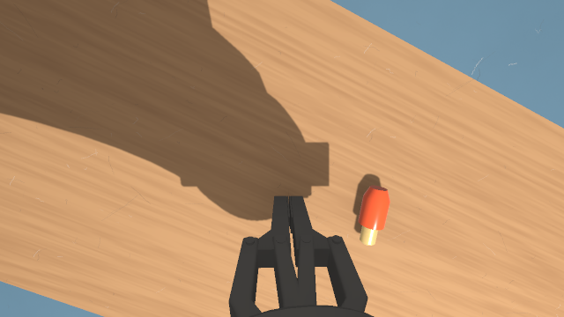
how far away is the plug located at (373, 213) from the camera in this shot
6.0 inches

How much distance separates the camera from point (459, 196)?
6.7 inches

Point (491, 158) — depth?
6.5 inches

